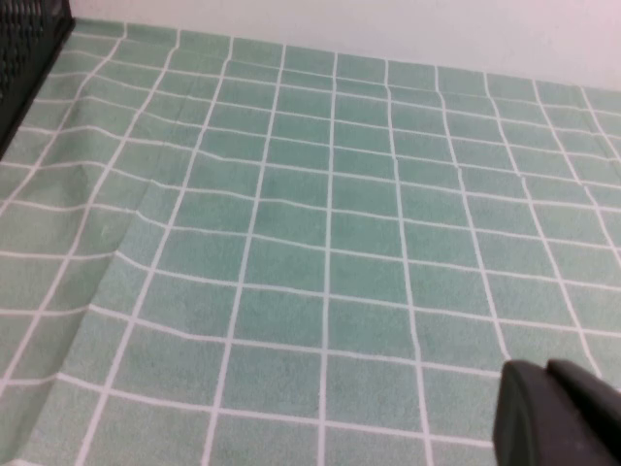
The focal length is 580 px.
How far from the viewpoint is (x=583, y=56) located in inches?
20.85

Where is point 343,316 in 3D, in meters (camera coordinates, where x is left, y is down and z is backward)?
(-0.021, 0.040, -0.308)

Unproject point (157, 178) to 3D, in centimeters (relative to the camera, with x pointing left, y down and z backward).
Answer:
(9.0, -3.9, -36.6)

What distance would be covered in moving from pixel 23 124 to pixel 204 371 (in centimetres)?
22.6

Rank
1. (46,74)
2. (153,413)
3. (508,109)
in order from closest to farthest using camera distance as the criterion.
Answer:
(153,413) < (46,74) < (508,109)

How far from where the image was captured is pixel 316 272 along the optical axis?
329mm

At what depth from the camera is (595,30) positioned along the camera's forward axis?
0.510m

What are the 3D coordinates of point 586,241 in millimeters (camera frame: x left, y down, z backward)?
(-186, 1, -389)

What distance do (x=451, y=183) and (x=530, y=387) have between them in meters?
0.330

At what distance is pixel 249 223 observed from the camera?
349 millimetres

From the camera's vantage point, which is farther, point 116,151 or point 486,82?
point 486,82

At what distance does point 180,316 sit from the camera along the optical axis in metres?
0.289

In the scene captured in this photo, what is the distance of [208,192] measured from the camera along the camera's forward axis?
36.5 cm

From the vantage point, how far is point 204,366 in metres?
0.271

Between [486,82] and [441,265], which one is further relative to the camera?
[486,82]

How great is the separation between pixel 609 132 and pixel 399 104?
7.20 inches

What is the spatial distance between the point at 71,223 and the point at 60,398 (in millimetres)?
111

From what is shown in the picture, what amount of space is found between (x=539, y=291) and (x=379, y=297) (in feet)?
0.329

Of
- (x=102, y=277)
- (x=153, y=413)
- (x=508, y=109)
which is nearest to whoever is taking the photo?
(x=153, y=413)

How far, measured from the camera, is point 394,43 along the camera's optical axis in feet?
1.713

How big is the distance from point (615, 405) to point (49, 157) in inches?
13.75

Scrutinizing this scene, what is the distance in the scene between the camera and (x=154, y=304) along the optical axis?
291mm
